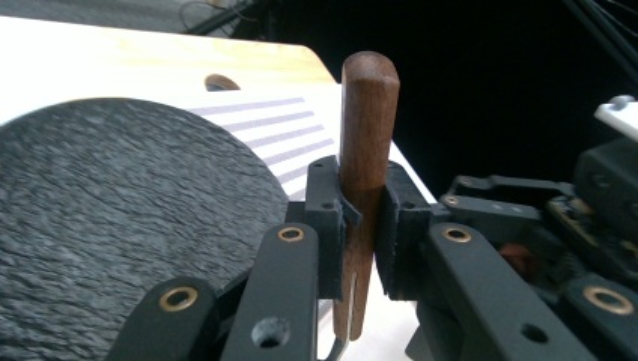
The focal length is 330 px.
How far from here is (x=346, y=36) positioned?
4.196 ft

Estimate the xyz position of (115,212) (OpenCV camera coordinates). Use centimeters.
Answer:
(-12.8, 2.0, 20.4)

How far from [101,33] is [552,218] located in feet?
1.287

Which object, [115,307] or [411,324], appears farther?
[411,324]

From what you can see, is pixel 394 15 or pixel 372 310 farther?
pixel 394 15

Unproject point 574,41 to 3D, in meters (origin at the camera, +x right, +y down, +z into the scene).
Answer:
(0.684, -0.374, 0.868)

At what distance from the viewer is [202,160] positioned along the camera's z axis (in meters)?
0.263

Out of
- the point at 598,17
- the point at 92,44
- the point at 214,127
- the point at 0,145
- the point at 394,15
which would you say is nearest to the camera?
the point at 0,145

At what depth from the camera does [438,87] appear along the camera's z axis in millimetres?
1112

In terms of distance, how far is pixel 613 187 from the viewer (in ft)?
0.488

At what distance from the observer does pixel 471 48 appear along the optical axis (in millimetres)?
1029

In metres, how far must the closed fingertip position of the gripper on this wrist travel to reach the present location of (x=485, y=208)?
0.095

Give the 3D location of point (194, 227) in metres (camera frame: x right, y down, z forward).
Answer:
(-0.089, 0.034, 0.233)

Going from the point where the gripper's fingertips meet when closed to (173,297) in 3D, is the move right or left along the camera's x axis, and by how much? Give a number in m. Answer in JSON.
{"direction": "left", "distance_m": 0.036}

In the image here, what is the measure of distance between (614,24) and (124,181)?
3.714ft

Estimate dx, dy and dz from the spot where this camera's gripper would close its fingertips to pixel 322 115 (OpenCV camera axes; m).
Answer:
(-0.005, -0.091, 0.332)

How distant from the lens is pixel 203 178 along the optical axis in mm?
257

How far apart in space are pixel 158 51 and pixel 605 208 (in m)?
0.391

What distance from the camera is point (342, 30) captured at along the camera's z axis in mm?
1285

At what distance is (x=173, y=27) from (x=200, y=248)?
1.509m

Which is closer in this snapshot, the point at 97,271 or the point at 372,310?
the point at 97,271

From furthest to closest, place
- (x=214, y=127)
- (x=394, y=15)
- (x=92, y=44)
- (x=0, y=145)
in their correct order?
(x=394, y=15)
(x=92, y=44)
(x=214, y=127)
(x=0, y=145)

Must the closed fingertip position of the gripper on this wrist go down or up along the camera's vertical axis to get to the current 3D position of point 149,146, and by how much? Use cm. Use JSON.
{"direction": "up", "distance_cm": 2.7}

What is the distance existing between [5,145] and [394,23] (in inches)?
47.49

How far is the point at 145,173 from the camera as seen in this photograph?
0.229 metres

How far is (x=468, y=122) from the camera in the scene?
107.1cm

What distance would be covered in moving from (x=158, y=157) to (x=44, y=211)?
78 millimetres
